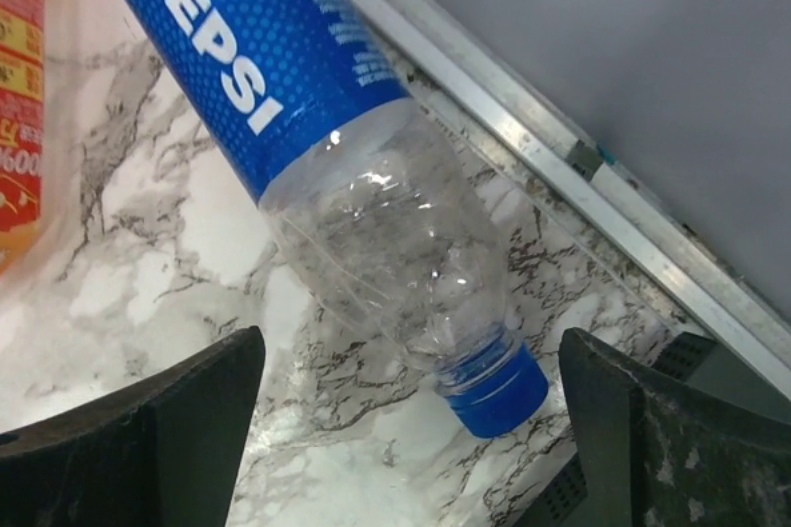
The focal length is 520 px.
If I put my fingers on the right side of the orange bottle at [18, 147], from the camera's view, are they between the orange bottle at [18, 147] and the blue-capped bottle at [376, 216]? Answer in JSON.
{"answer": "yes"}
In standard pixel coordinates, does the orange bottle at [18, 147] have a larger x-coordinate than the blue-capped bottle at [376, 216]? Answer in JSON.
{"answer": "no"}
